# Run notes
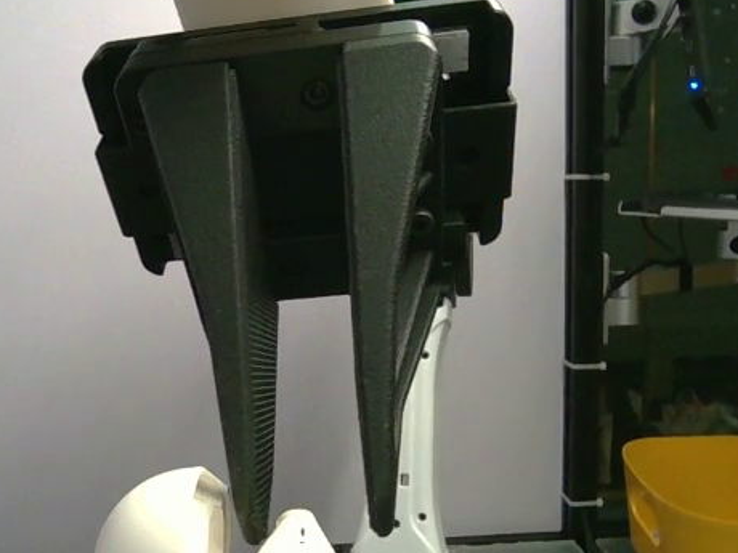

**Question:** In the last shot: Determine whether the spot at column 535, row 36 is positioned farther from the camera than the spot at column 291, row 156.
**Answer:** Yes.

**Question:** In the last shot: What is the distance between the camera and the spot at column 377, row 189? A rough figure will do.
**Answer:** About 13 cm.

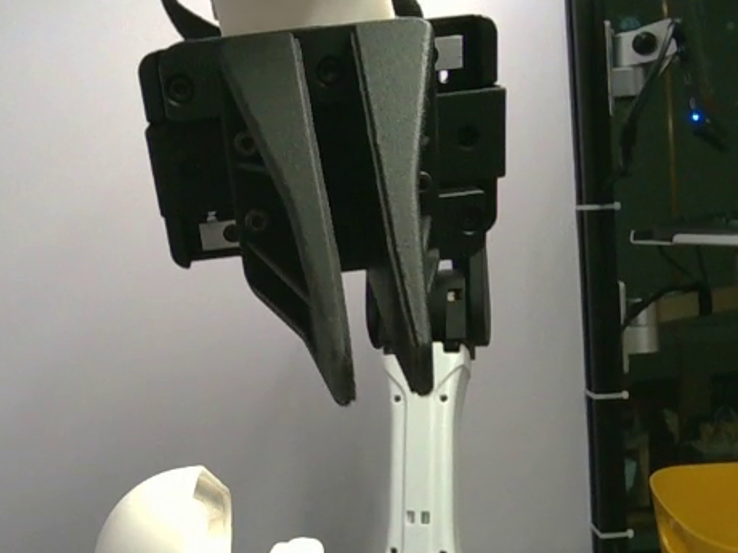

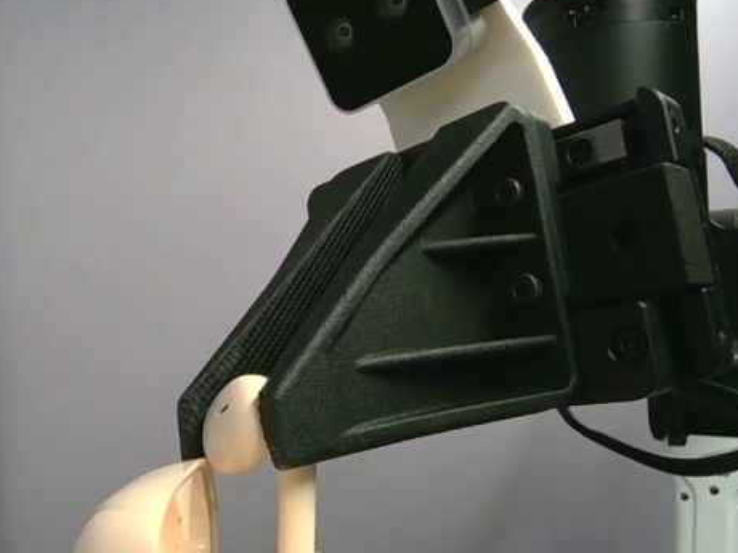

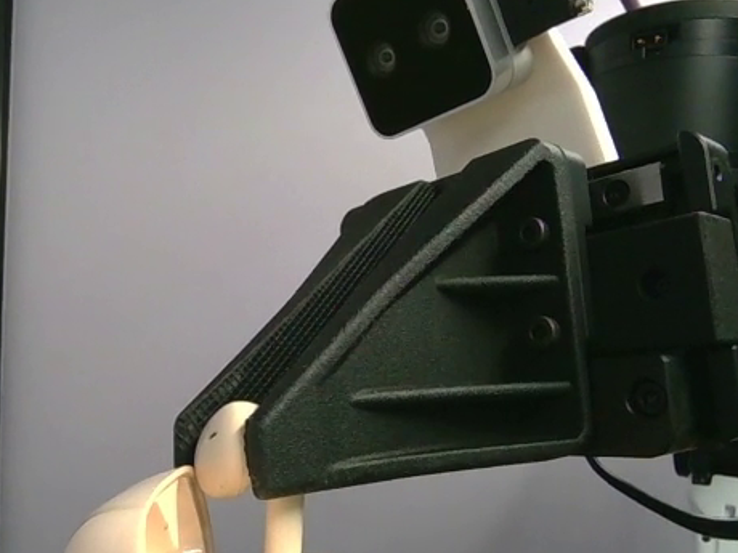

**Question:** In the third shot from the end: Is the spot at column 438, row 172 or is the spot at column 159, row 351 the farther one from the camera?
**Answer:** The spot at column 159, row 351.

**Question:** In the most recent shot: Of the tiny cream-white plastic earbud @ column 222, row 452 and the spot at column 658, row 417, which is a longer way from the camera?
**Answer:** The spot at column 658, row 417.

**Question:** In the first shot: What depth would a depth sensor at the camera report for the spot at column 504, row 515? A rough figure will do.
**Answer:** About 83 cm.

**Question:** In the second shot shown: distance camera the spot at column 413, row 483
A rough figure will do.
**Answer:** About 49 cm.

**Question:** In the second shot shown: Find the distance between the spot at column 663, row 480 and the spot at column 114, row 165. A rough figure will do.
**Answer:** About 69 cm.

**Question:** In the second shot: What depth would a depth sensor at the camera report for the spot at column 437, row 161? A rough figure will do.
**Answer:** About 20 cm.

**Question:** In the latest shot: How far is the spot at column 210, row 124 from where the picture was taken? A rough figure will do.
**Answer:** About 81 cm.

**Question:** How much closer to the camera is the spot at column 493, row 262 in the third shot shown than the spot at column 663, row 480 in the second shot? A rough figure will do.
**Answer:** 62 cm.

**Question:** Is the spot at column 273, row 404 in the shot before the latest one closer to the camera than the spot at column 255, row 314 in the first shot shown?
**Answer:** Yes.

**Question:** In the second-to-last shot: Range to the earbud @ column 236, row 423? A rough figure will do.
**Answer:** About 11 cm.

